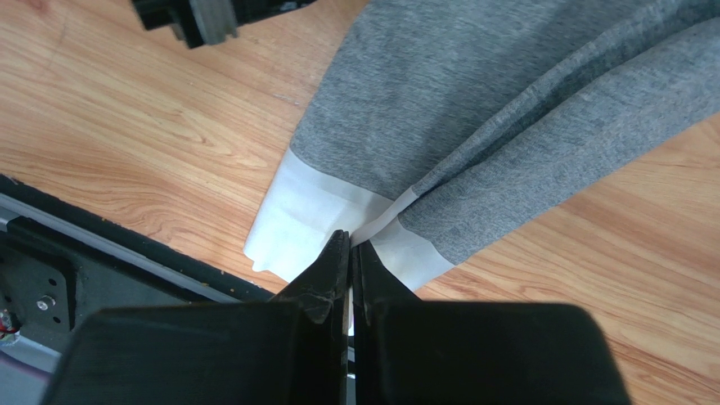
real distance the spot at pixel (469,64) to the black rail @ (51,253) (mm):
291
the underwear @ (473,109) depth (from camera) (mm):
142
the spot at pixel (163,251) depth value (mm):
233
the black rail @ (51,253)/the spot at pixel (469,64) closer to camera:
spot at pixel (469,64)
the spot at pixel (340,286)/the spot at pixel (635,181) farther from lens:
spot at pixel (635,181)
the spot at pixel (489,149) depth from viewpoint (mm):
144
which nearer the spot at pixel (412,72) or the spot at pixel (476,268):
spot at pixel (412,72)
